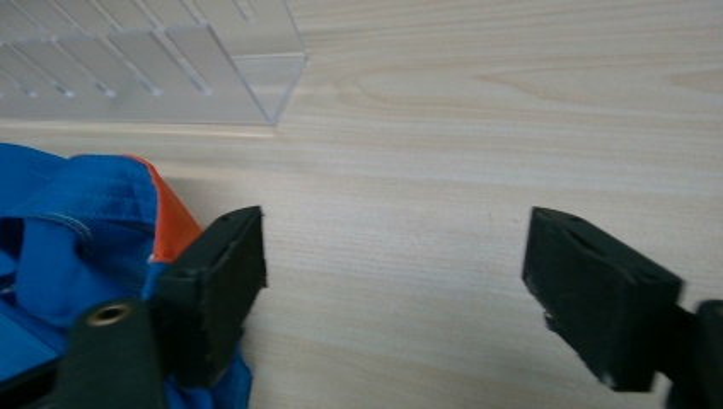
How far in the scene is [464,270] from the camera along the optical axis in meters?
0.147

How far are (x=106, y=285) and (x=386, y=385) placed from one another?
10.6 centimetres

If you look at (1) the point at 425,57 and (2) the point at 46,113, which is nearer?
(1) the point at 425,57

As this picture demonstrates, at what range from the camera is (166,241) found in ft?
0.408

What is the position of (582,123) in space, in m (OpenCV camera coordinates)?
(0.102, -0.037, 0.169)

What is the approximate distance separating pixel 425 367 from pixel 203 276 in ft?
0.315

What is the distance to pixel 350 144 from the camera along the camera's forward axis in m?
0.198

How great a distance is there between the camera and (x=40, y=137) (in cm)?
28.2

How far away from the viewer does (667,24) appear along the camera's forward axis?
187mm

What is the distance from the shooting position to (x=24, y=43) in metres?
0.210

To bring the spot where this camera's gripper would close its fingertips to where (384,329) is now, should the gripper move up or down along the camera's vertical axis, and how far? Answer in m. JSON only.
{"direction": "down", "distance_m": 0.042}

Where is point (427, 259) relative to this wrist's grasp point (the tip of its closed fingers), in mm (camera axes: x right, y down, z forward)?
(19, 16, 41)

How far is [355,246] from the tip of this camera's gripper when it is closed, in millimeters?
55

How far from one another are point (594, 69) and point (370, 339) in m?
0.170

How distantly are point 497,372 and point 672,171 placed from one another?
10.8 cm

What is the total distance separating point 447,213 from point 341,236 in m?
0.048

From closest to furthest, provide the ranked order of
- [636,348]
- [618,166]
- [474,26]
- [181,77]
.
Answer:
[636,348]
[618,166]
[181,77]
[474,26]

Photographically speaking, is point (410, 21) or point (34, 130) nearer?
point (410, 21)

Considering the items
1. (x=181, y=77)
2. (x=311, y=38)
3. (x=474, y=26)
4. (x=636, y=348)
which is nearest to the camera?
(x=636, y=348)

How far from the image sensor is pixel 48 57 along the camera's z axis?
215 millimetres

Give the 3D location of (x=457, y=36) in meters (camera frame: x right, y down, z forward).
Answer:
(0.058, -0.100, 0.221)

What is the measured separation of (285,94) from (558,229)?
0.624ft

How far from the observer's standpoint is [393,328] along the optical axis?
0.142 m

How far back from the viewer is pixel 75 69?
0.717ft

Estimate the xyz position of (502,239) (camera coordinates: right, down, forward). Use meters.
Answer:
(0.057, 0.014, 0.150)

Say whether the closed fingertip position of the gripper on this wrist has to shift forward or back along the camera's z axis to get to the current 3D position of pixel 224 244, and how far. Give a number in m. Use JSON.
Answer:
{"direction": "back", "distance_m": 0.039}

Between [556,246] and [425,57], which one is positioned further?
[425,57]
